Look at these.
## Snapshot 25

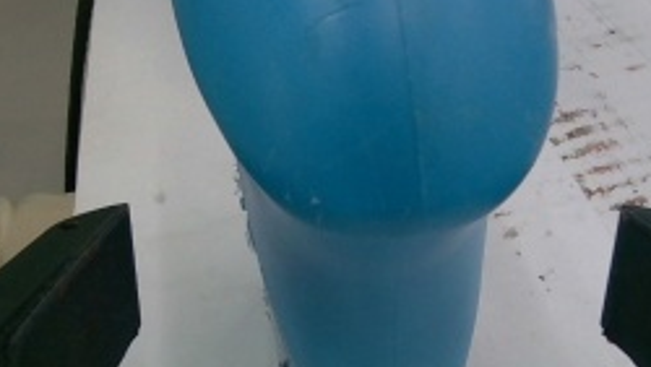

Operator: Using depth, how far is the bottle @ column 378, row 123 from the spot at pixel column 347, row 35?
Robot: around 1.1 cm
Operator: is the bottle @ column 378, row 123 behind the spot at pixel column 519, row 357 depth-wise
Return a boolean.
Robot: false
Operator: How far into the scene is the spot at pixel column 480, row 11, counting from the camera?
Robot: around 6.7 cm
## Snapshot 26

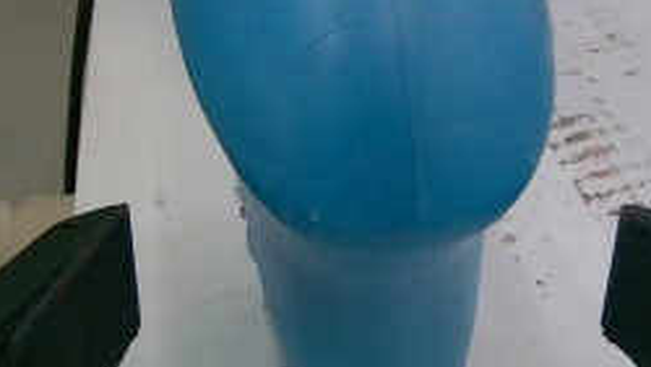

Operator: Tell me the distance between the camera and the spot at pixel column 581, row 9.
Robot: around 33.5 cm
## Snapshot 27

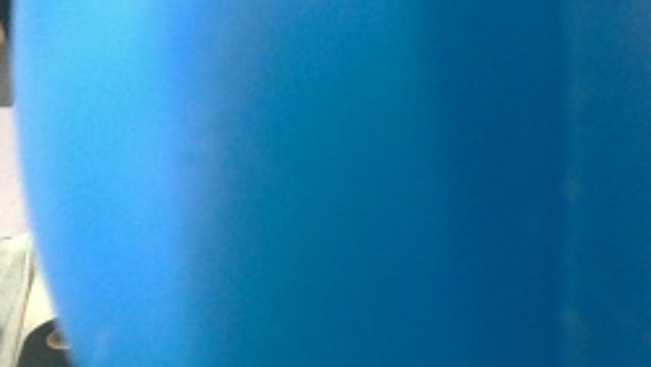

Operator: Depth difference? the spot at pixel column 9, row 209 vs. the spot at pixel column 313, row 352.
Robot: around 96.2 cm
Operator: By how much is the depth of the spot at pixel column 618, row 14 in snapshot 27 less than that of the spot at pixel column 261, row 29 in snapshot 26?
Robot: 2.4 cm
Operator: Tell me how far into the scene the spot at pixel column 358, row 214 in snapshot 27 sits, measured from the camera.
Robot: around 4.8 cm
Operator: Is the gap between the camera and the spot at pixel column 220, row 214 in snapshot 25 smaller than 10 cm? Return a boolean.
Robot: false
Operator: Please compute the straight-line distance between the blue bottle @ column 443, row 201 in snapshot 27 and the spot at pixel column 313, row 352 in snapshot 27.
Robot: around 1.8 cm
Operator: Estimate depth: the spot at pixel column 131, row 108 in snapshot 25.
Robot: around 30.4 cm
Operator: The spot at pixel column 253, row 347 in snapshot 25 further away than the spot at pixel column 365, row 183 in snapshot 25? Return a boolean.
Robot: true
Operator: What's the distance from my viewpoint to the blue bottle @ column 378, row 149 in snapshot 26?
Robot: around 6.6 cm
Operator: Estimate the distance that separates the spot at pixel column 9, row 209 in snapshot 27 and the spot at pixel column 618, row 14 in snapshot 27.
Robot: around 114.0 cm
